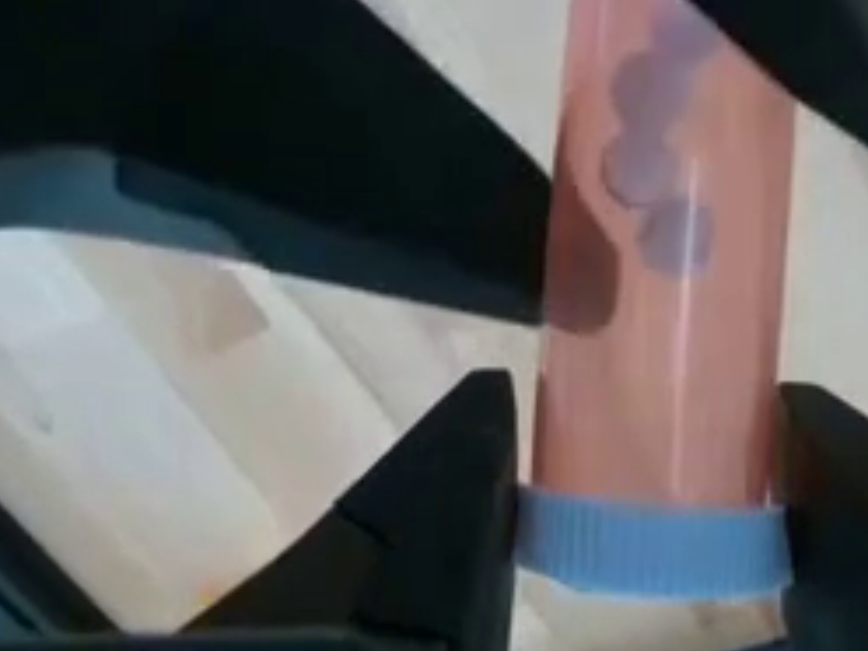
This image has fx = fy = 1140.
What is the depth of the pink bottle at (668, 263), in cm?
10.4
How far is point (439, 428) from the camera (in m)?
0.091
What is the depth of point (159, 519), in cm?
41.6
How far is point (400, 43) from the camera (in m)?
0.129
